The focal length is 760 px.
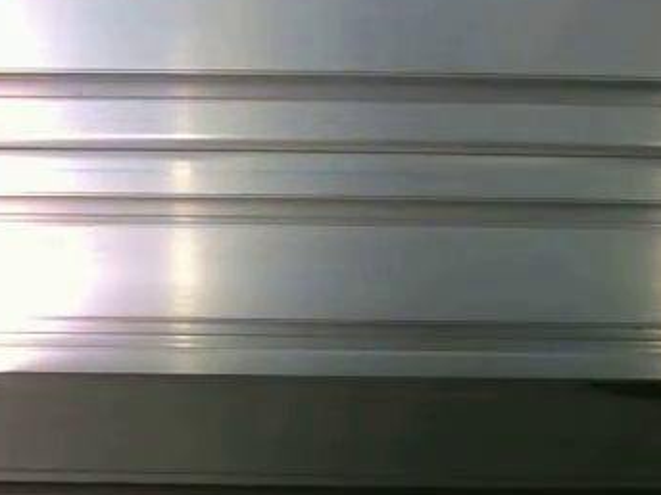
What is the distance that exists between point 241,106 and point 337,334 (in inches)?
3.21

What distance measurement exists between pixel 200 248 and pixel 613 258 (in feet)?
0.450

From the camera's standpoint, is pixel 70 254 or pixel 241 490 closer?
pixel 241 490

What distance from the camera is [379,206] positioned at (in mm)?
254

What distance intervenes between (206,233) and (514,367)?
112mm

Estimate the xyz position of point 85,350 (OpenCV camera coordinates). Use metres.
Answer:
(-0.082, 0.035, 0.257)

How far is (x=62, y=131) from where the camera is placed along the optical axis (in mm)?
260

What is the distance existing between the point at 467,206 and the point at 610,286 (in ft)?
0.179

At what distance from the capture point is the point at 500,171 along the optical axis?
0.252m

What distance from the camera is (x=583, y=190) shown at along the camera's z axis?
0.820 feet

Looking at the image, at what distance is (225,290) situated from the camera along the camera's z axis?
25.6cm

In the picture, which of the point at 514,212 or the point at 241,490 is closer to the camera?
the point at 241,490

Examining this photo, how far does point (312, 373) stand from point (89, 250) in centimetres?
8.5

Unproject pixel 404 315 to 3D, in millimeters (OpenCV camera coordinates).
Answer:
(25, 23, 253)

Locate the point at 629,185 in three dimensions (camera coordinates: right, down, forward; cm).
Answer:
(9.9, -2.0, 24.9)

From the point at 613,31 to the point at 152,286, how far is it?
173 millimetres

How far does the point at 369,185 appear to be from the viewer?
25.4 cm

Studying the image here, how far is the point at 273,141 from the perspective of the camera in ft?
0.839

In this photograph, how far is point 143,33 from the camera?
0.260 meters

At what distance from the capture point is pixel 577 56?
0.251 m

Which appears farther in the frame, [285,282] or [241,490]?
[285,282]
